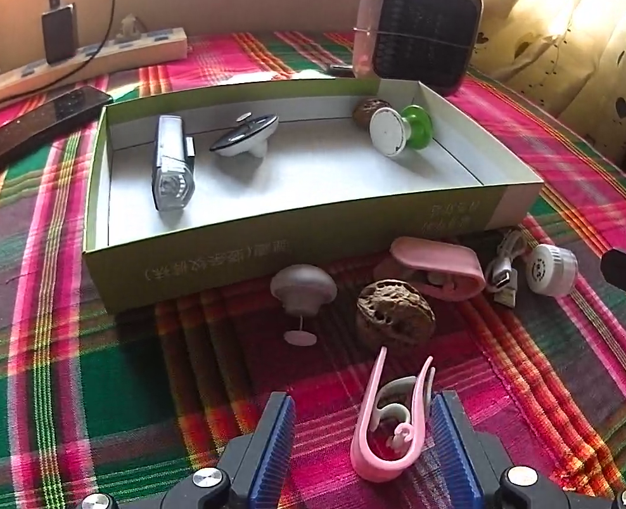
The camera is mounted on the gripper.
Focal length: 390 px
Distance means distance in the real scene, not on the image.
The segment joining the spot at pixel <80, 457> and the spot at pixel <40, 273> has a length of 99 mm.
The distance of the spot at pixel <131, 164> from the spot at pixel <58, 312> is about 113 mm.
The spot at pixel <58, 312> appears at a camera distance of 149 mm.
Looking through the camera, the spot at pixel <40, 273> is about 164 mm away.
The camera is separated from the spot at pixel <380, 116> by 252 mm.
The depth of the spot at pixel <507, 476> is 64 mm.
The range from the camera to the spot at pixel <80, 457> is 108 mm.
